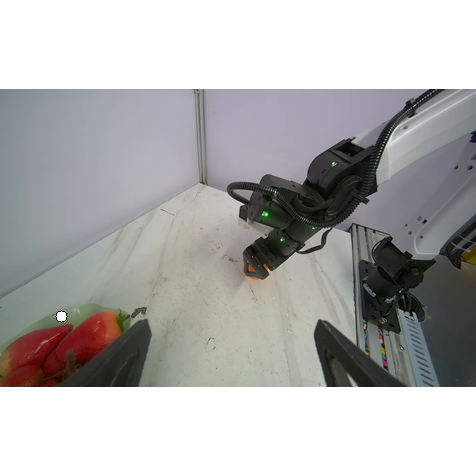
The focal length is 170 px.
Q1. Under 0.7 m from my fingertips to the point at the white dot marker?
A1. Yes

